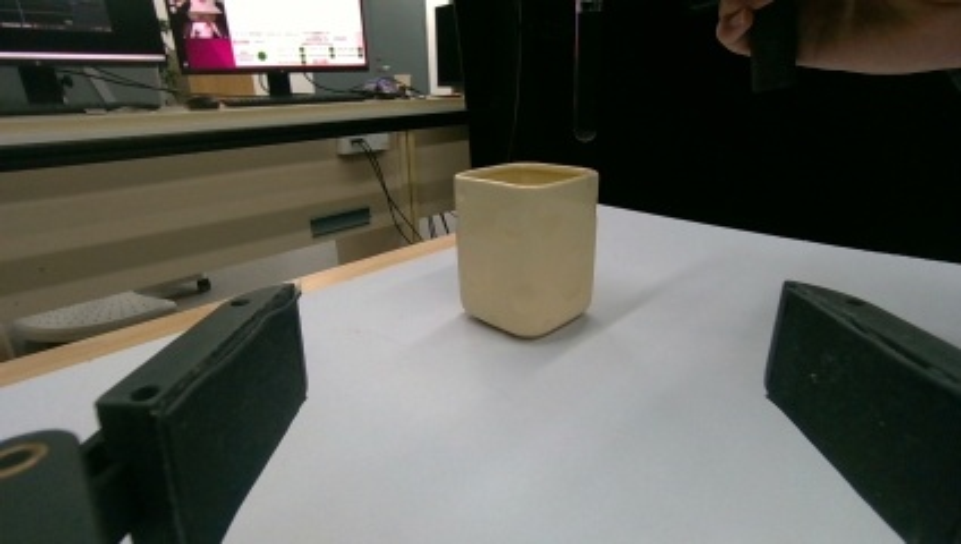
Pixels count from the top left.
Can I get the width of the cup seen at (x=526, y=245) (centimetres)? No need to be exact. 10 centimetres
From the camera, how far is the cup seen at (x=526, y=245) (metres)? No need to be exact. 0.31 metres
